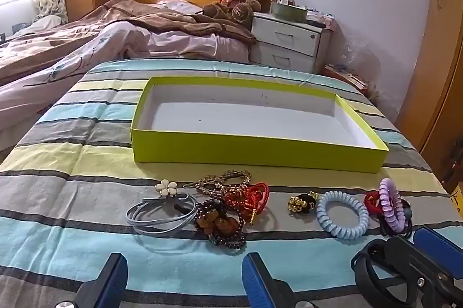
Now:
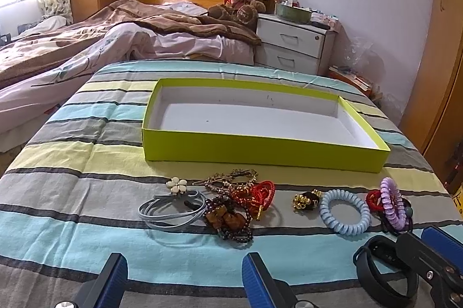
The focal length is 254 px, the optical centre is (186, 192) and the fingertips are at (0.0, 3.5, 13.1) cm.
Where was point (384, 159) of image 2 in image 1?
[382, 158]
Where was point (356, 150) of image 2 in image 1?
[354, 150]
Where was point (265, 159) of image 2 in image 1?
[259, 160]
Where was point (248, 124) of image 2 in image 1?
[242, 123]
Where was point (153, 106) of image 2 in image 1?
[144, 105]
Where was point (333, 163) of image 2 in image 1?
[330, 163]
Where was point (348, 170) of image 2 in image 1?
[345, 170]
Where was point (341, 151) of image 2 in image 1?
[338, 151]
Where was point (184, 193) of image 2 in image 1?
[174, 196]
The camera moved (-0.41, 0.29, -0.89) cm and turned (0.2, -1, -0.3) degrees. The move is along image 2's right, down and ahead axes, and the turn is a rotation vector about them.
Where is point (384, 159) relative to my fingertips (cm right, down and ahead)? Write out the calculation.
In image 1: (382, 158)
Lens distortion: too large to triangulate
Depth by eye ≈ 22.8 cm
Right of the camera ≈ 23.0 cm
Down from the camera ≈ -3.9 cm
Offset = (right, down, depth) - fingertips = (23.0, -3.9, 22.8) - (0.0, 3.5, 13.1) = (23.0, -7.4, 9.7) cm
Between the fingers? no
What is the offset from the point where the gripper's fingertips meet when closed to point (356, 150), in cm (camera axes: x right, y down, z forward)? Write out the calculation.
In image 1: (354, 150)
Lens distortion: too large to triangulate
Depth by eye ≈ 22.2 cm
Right of the camera ≈ 17.9 cm
Down from the camera ≈ -4.4 cm
Offset = (right, down, depth) - fingertips = (17.9, -4.4, 22.2) - (0.0, 3.5, 13.1) = (17.9, -7.9, 9.1) cm
Between the fingers? no
